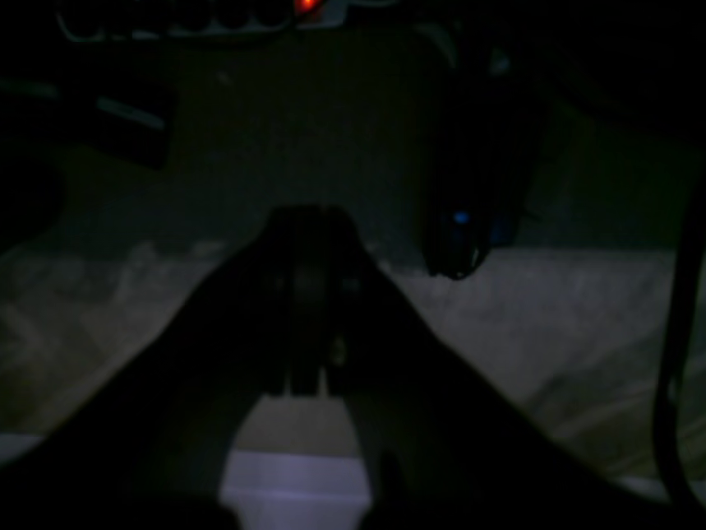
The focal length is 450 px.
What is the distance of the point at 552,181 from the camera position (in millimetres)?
645

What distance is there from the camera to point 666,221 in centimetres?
68.1

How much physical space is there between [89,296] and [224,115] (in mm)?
423

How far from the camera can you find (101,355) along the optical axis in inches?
32.28

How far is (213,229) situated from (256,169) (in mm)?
124

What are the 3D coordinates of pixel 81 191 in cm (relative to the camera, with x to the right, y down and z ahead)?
(-41.8, -11.4, 64.1)

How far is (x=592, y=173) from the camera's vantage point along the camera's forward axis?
0.64 meters

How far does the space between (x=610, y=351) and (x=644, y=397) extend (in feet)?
0.46

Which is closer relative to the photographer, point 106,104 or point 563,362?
point 106,104

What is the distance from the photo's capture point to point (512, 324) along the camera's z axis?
77.8cm

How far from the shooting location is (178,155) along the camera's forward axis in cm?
61.7

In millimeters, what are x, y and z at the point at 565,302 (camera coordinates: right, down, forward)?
(333, 59, 755)

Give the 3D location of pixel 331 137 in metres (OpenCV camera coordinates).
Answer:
(-0.031, -0.173, 0.610)

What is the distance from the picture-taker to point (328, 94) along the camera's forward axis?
58.0cm

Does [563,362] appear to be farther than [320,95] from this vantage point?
Yes

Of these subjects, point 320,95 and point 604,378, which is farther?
point 604,378

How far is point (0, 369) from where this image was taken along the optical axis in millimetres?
841

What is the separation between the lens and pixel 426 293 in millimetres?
746

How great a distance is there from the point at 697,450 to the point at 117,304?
1141 millimetres

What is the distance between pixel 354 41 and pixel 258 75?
0.13m

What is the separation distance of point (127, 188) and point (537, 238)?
24.27 inches
